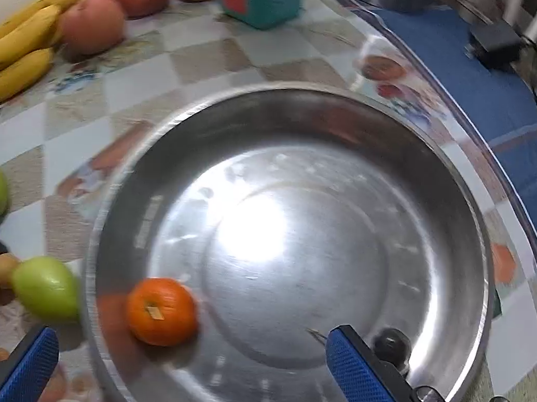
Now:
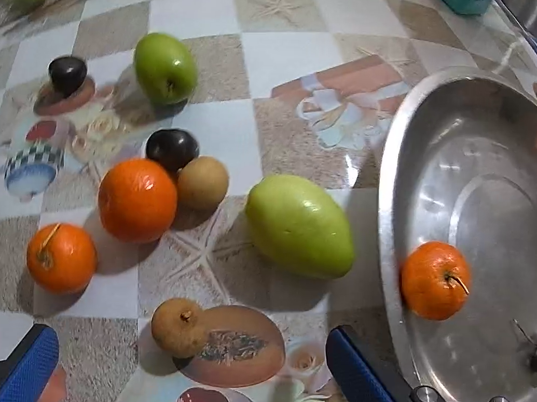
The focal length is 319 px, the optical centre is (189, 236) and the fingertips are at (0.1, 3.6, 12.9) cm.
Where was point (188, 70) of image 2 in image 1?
out of view
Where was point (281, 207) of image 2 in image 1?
[23, 281]
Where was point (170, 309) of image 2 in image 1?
out of view
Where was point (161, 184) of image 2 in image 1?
out of view
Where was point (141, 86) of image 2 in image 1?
out of view
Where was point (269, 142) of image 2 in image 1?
[50, 230]
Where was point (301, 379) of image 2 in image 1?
[80, 400]
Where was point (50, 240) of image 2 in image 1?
out of view
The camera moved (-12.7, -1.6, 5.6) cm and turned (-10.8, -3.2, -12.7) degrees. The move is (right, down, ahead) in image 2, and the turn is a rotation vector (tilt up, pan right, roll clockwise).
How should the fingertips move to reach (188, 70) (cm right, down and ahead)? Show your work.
Same point in image 1: out of view, so can't triangulate
Depth ≈ 15.7 cm
Right of the camera ≈ -0.1 cm
Down from the camera ≈ -9.1 cm
Offset = (right, down, depth) − fingertips = (-0.1, -9.1, 15.7) − (0.1, 3.6, 12.9) = (-0.2, -12.7, 2.8) cm
Would the fingertips close on that exact spot? no
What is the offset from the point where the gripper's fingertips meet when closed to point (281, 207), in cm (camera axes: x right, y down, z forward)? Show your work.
Same point in image 1: (23, 281)
Lens distortion: too large to triangulate
Depth ≈ 12.1 cm
Right of the camera = (x − centre x) × depth / focal length = (281 − 189) × 12.1 / 319 = 3.5 cm
Down from the camera = (y − centre y) × depth / focal length = (207 − 236) × 12.1 / 319 = -1.1 cm
Offset = (right, down, depth) − fingertips = (3.5, -1.1, 12.1) − (0.1, 3.6, 12.9) = (3.4, -4.7, -0.8) cm
Would the fingertips close on that exact spot? no
